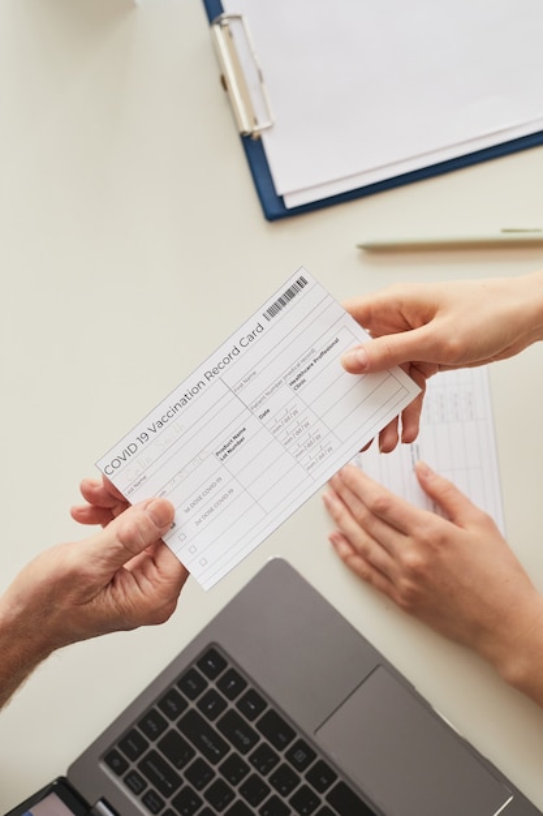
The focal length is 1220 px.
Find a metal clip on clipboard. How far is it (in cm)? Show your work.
Pixel: (241, 74)
Opposite edges: (224, 13), (258, 136)
Span in pixels = √((258 - 224)² + (136 - 13)²) = 128 px
Actual span ≈ 9.2 cm
Depth = focal length · actual span / span in pixels = 1220 · 9.2 / 128 = 87.7 cm
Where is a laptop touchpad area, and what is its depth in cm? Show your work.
Pixel: (408, 755)
Opposite edges: (340, 708), (496, 812)
Span in pixels = √((496 - 340)² + (812 - 708)²) = 187 px
Actual span ≈ 12.8 cm
Depth = focal length · actual span / span in pixels = 1220 · 12.8 / 187 = 83.5 cm
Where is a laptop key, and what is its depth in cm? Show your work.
Pixel: (203, 737)
Opposite edges: (184, 714), (223, 757)
Span in pixels = √((223 - 184)² + (757 - 714)²) = 58 px
Actual span ≈ 4.0 cm
Depth = focal length · actual span / span in pixels = 1220 · 4.0 / 58 = 84.1 cm
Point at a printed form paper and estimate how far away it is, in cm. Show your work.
Pixel: (255, 428)
Opposite edges: (164, 537), (357, 323)
Span in pixels = √((357 - 164)² + (537 - 323)²) = 288 px
Actual span ≈ 17.2 cm
Depth = focal length · actual span / span in pixels = 1220 · 17.2 / 288 = 72.9 cm
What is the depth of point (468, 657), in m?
0.845
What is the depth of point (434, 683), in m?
0.845
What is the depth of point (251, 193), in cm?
88.8
